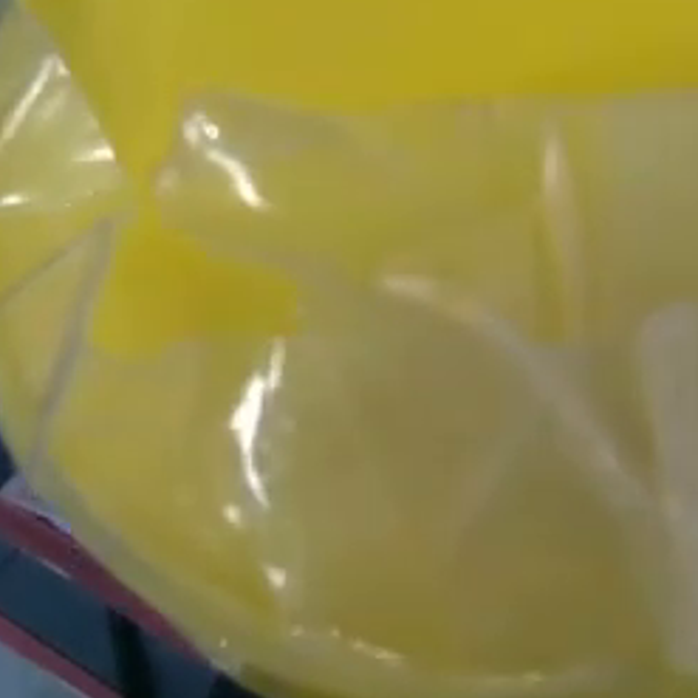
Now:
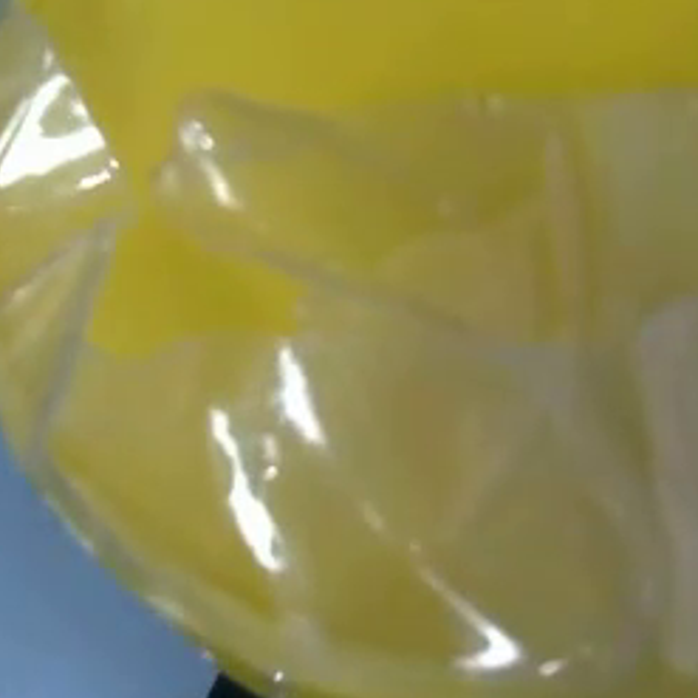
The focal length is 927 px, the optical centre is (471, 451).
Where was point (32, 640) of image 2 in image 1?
out of view
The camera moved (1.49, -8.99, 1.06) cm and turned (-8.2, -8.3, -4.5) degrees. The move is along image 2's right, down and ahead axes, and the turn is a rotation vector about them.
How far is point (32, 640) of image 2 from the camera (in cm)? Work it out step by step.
In image 1: out of view, so can't triangulate
Depth ≈ 122.4 cm
